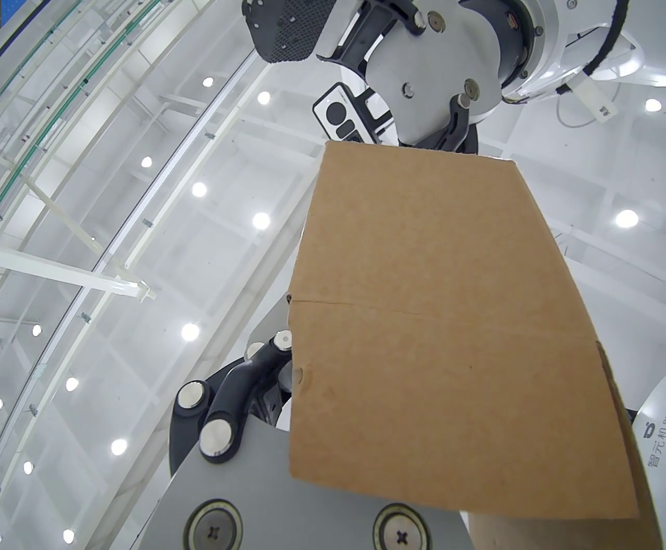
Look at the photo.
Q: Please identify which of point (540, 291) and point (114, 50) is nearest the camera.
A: Point (540, 291)
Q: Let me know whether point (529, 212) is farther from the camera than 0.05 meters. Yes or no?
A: Yes
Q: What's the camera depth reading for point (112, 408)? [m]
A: Approximately 3.39 meters
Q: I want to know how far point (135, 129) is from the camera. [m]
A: Approximately 3.57 meters
